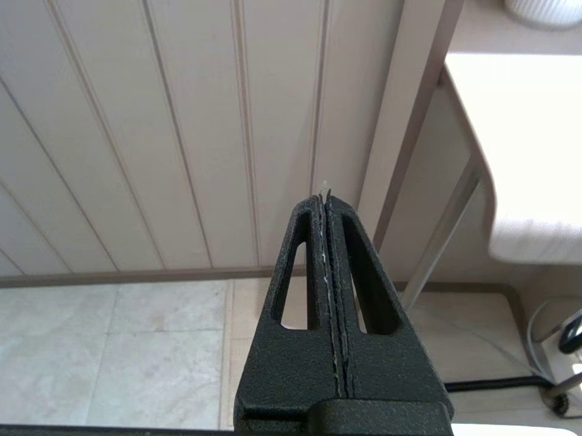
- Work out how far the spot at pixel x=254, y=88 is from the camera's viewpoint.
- 0.667 m
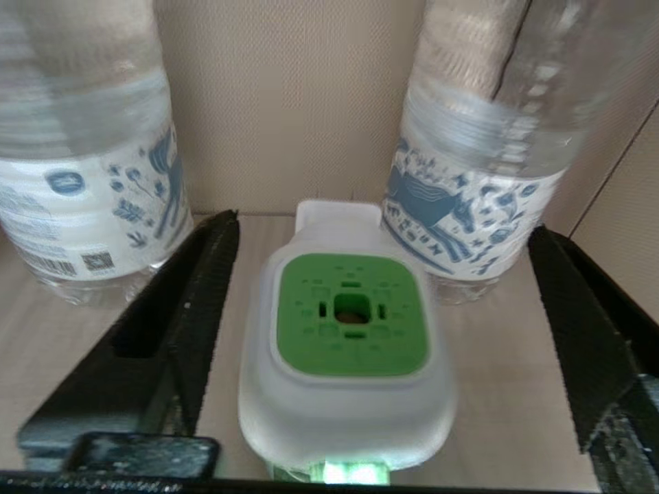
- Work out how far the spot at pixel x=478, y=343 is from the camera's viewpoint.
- 0.197 m
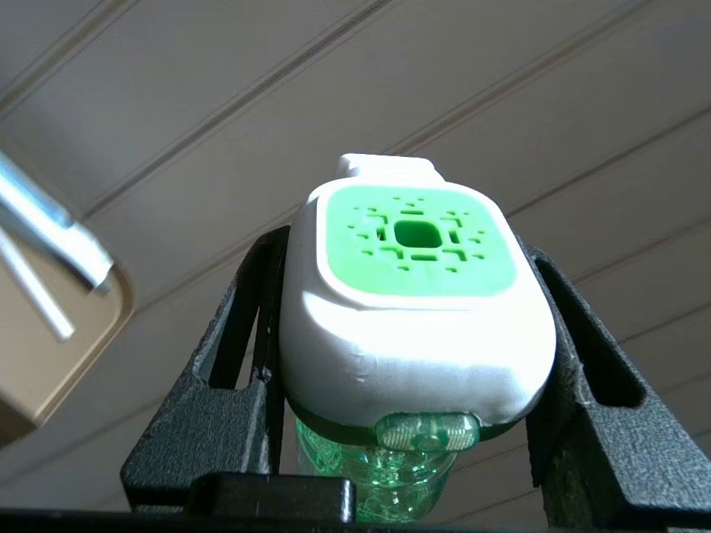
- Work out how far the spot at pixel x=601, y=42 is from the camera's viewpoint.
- 0.406 m
